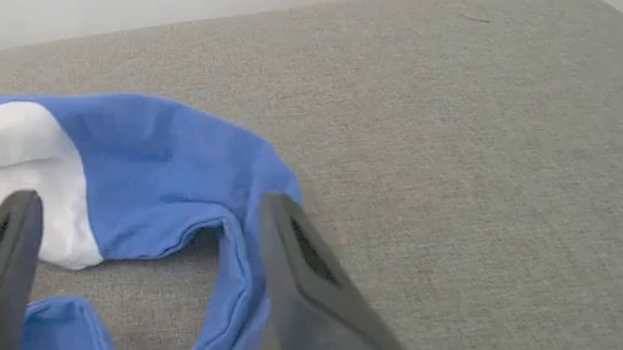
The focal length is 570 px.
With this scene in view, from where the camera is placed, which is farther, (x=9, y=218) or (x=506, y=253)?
(x=506, y=253)

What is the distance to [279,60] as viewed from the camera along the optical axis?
1.353ft

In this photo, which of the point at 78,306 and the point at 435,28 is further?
the point at 435,28

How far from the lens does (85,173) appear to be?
10.45 inches

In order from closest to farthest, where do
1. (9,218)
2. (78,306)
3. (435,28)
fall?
1. (9,218)
2. (78,306)
3. (435,28)

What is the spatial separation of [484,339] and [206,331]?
0.107 m

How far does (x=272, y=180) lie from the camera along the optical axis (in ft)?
0.843

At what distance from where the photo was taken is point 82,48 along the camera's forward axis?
0.437 m

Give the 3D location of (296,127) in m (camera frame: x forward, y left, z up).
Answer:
(0.345, 0.009, 0.028)

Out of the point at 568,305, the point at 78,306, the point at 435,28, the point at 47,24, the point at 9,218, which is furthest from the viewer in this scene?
the point at 47,24

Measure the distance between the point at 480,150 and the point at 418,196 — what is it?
5.4cm

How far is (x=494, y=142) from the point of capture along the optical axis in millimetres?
344

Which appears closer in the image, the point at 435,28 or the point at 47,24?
the point at 435,28

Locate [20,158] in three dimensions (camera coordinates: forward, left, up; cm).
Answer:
(24.5, 13.4, 0.7)

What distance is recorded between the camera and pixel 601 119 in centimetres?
36.7

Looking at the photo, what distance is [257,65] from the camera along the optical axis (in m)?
0.406

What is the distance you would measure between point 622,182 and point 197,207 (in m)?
0.209

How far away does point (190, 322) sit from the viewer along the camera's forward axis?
0.241m

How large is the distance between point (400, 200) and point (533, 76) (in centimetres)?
15.7

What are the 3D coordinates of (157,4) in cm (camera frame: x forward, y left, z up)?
(59.7, 16.4, 18.7)

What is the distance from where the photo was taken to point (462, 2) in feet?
1.644

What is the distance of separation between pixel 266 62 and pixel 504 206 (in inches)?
7.27

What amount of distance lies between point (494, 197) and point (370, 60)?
0.472ft
